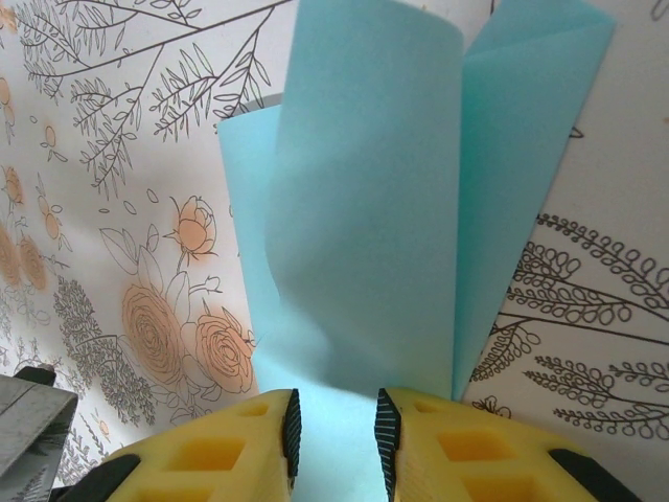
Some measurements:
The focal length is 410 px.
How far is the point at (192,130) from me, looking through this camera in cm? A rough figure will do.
11 cm
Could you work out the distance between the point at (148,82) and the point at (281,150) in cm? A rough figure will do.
6 cm
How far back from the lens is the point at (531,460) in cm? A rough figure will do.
6 cm
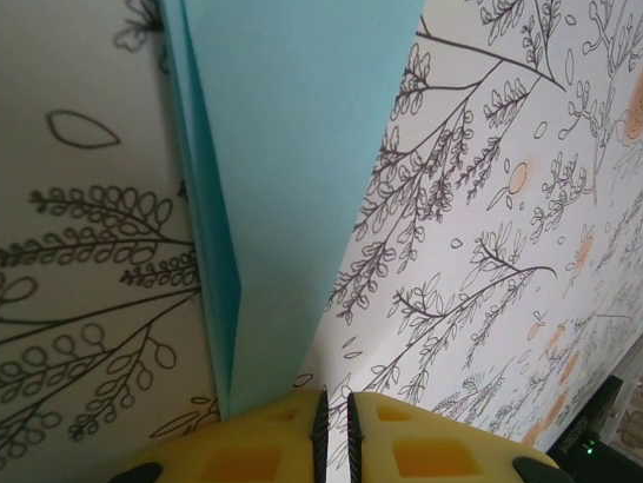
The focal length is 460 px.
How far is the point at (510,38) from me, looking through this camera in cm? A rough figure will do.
9 cm
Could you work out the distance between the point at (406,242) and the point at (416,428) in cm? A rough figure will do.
4 cm
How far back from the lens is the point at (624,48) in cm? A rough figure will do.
14 cm
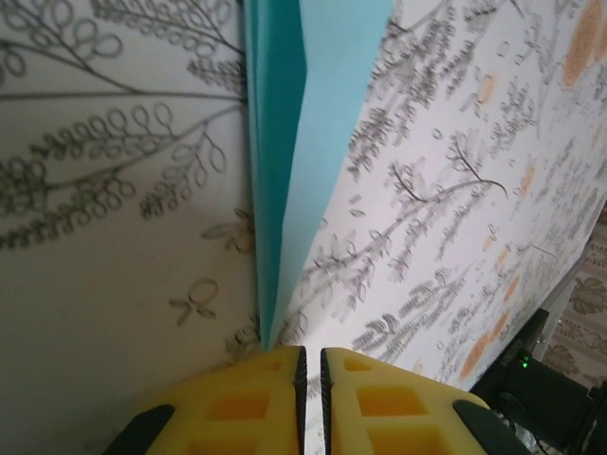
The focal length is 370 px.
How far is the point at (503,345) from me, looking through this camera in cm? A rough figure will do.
34 cm
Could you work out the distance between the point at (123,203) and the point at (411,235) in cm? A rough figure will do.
9 cm
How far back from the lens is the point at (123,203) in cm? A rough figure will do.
5 cm
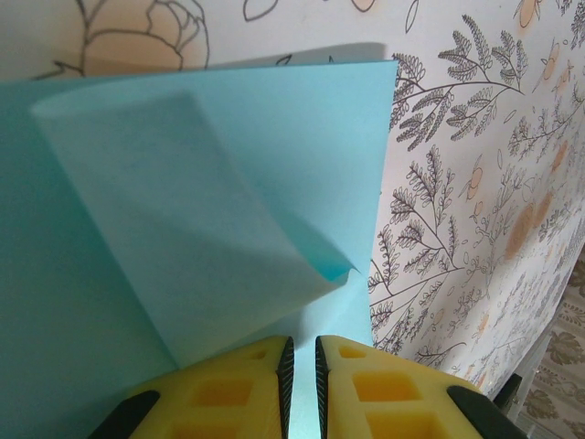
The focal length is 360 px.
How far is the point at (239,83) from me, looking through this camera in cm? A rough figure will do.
6 cm
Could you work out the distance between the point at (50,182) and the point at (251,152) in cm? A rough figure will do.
3 cm
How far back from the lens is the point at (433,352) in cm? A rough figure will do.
19 cm
